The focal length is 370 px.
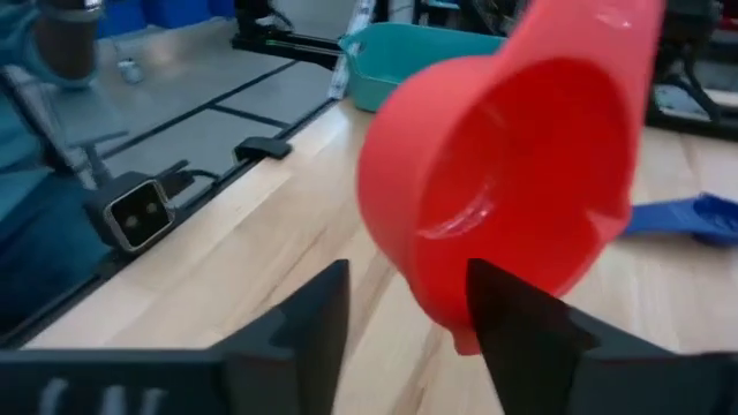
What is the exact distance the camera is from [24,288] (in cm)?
57.6

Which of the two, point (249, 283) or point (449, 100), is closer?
point (449, 100)

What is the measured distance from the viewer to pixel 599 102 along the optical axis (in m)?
0.101

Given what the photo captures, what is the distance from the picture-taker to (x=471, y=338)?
0.104 meters

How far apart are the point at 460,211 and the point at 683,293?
230mm

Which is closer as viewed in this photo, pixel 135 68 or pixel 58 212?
pixel 58 212

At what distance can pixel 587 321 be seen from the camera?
0.067 metres

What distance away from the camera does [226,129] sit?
80.17 inches

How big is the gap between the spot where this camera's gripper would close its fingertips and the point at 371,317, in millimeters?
139

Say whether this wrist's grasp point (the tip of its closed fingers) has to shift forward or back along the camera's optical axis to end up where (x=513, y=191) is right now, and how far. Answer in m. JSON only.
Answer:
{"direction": "forward", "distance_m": 0.022}

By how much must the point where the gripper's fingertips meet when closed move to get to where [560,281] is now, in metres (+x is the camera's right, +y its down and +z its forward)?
(0.050, 0.004, 0.008)

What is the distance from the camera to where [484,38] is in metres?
0.463

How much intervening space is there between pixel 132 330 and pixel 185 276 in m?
0.047

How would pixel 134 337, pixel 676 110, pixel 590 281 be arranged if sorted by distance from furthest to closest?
1. pixel 676 110
2. pixel 590 281
3. pixel 134 337

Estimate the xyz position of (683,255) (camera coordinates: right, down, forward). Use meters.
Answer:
(0.242, 0.034, 0.284)

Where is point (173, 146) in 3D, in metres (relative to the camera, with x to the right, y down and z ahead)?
(-0.999, -0.328, 1.892)

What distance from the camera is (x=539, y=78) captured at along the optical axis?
10.3 cm

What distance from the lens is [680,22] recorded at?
408mm

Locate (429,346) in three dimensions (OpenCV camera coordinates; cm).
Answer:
(3.6, 8.1, 22.4)

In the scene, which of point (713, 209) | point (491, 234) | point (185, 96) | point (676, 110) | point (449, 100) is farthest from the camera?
point (185, 96)

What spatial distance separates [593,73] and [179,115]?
7.949ft

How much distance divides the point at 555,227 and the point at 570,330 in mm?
67

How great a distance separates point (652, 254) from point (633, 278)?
37 mm

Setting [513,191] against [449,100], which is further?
[513,191]

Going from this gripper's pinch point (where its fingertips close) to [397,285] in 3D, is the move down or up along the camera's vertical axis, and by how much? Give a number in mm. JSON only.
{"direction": "down", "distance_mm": 33}

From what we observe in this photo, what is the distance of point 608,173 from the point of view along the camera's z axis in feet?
0.363

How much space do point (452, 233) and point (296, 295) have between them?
6.9cm
